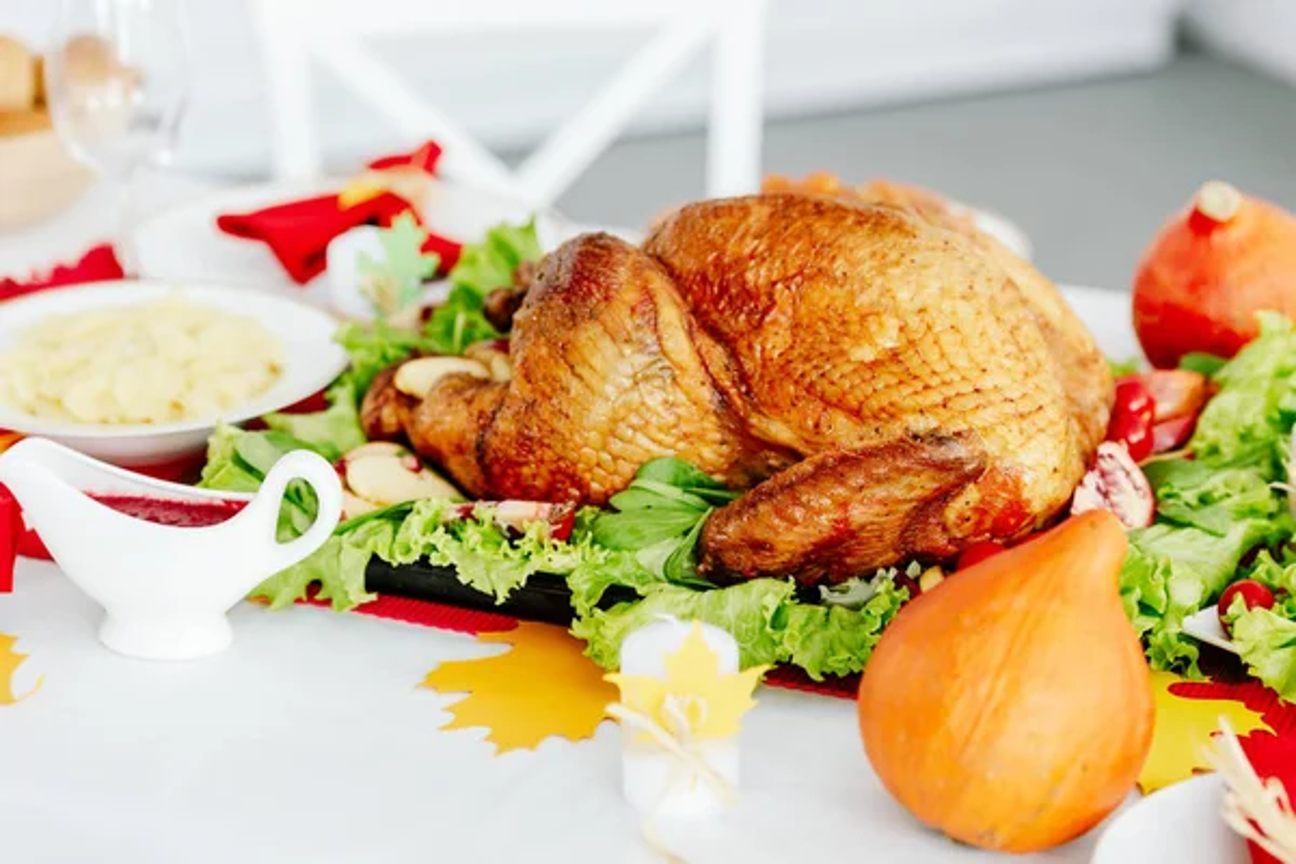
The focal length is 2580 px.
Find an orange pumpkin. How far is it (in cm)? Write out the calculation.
Position in the image: (1016, 694)
Endpoints: (947, 832), (1107, 513)
Span in the image = sqrt((1107 - 947)**2 + (832 - 513)**2) = 357 px
Physical span ~ 14.8 cm
Depth = focal length * physical span / span in the image = 2580 * 14.8 / 357 = 107.0 cm
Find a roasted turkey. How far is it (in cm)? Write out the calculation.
Position in the image: (785, 387)
Endpoints: (383, 381), (1109, 387)
Span in the image = sqrt((1109 - 383)**2 + (387 - 381)**2) = 726 px
Physical span ~ 36.1 cm
Depth = focal length * physical span / span in the image = 2580 * 36.1 / 726 = 128.3 cm
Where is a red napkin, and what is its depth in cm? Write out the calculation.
Position in the image: (331, 221)
Endpoints: (221, 230), (435, 171)
Span in the image = sqrt((435 - 221)**2 + (230 - 171)**2) = 222 px
Physical span ~ 14.3 cm
Depth = focal length * physical span / span in the image = 2580 * 14.3 / 222 = 166.2 cm
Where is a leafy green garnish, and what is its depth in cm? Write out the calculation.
Position in the image: (662, 519)
Endpoints: (636, 558), (700, 471)
Span in the image = sqrt((700 - 636)**2 + (558 - 471)**2) = 108 px
Physical span ~ 5.4 cm
Depth = focal length * physical span / span in the image = 2580 * 5.4 / 108 = 129.0 cm
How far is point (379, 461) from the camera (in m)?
1.349
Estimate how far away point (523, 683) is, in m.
1.227
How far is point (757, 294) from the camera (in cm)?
129.2
